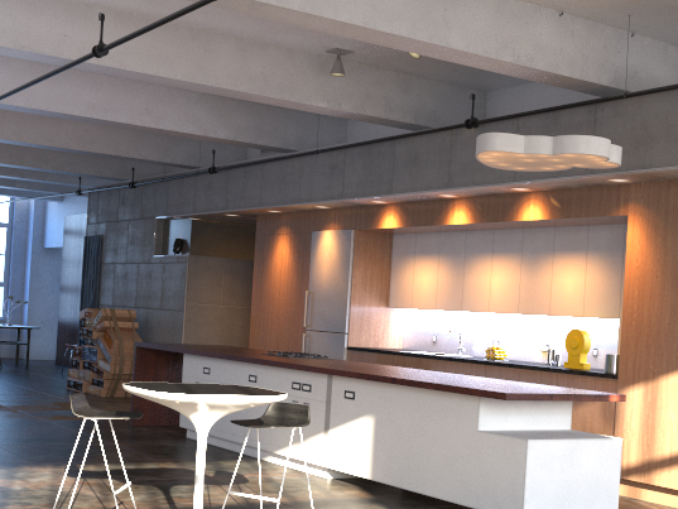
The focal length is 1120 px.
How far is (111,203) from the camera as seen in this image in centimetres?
1905

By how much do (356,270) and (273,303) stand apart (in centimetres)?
198

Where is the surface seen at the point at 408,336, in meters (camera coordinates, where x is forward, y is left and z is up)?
(13.63, -0.85, -1.00)

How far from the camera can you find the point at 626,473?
9314mm

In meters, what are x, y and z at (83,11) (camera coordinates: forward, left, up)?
(10.04, 2.19, 2.09)

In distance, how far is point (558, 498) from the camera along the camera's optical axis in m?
7.47

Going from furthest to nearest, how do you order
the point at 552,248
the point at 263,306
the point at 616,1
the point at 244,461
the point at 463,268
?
the point at 263,306, the point at 463,268, the point at 552,248, the point at 244,461, the point at 616,1

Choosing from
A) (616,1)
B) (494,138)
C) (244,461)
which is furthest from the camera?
(244,461)

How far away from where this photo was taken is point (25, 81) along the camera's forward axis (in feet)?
41.6

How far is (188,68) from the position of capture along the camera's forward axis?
1054 cm

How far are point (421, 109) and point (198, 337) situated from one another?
5.96m

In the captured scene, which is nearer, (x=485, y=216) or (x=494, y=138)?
(x=494, y=138)

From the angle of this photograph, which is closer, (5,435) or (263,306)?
(5,435)

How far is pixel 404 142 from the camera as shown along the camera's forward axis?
38.7 ft

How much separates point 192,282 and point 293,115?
3.25 meters

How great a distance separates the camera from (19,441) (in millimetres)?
11028

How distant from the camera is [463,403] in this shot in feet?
26.1

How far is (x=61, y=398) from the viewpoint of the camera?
16.0 meters

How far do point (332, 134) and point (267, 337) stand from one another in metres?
2.84

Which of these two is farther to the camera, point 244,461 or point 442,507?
point 244,461

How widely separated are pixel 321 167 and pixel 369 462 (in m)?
5.08

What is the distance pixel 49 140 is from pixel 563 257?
7.91m

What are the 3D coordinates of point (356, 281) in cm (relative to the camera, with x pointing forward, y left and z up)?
(1340, -22, -32)
